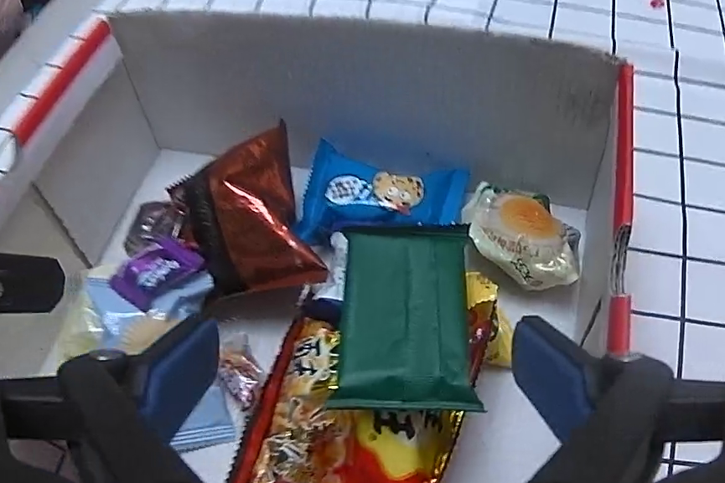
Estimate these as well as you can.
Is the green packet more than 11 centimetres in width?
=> no
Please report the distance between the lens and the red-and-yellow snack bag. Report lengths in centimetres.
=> 20.9 centimetres
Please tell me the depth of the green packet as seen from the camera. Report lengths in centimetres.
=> 22.7 centimetres
